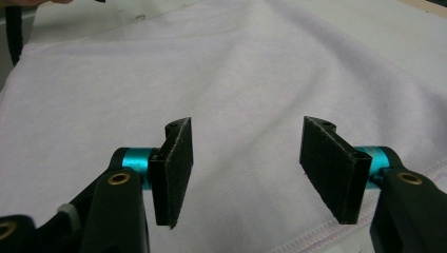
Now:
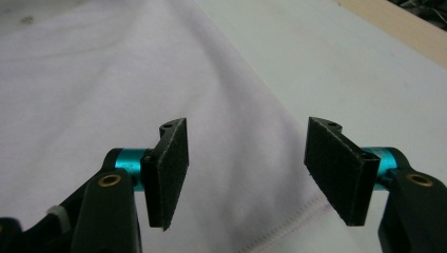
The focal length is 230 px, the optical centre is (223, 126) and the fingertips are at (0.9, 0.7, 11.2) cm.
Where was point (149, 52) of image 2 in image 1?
[266, 37]
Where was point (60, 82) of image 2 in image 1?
[189, 56]
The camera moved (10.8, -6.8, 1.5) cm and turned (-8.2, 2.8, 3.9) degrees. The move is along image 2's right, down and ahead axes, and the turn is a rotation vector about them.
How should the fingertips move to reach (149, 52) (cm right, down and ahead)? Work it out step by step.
Same point in image 1: (266, 37)
Lens distortion: small
With the camera's turn undone = (266, 37) rotated by (8.2, -2.8, -3.9) degrees = (249, -5)
Disparity in x = 249 − 149 = 100 px
Pixels from centre = 249 − 223 = 26 px
Depth = (focal length × move right − pixels from centre × move ahead) ÷ disparity = (230 × 10.8 − 26 × 1.5) ÷ 100 = (2484 − 39) ÷ 100 = 2445 ÷ 100 = 24.4 cm
Right of the camera = (x − centre x) × depth ÷ focal length = (149 − 223) × 24.4 ÷ 230 = -7.9 cm
Down from the camera = (y − centre y) × depth ÷ focal length = (52 − 126) × 24.4 ÷ 230 = -7.9 cm
From the fingertips = (right, down, depth) − fingertips = (-7.9, -7.9, 24.4) − (0.9, 0.7, 11.2) = (-8.8, -8.6, 13.2) cm
Would closing now pinch that exact spot? no
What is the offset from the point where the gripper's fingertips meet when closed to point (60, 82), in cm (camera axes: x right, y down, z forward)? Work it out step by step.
Same point in image 1: (189, 56)
Lens distortion: small
With the camera's turn undone = (189, 56) rotated by (8.2, -2.8, -3.9) degrees = (169, 20)
Disparity in x = 169 − 60 = 109 px
Pixels from centre = 169 − 223 = -54 px
Depth = (focal length × move right − pixels from centre × move ahead) ÷ disparity = (230 × 10.8 − (-54) × 1.5) ÷ 109 = (2484 − (-81)) ÷ 109 = 2565 ÷ 109 = 23.5 cm
Right of the camera = (x − centre x) × depth ÷ focal length = (60 − 223) × 23.5 ÷ 230 = -16.7 cm
Down from the camera = (y − centre y) × depth ÷ focal length = (82 − 126) × 23.5 ÷ 230 = -4.5 cm
From the fingertips = (right, down, depth) − fingertips = (-16.7, -4.5, 23.5) − (0.9, 0.7, 11.2) = (-17.6, -5.2, 12.3) cm
Would closing now pinch that exact spot? no
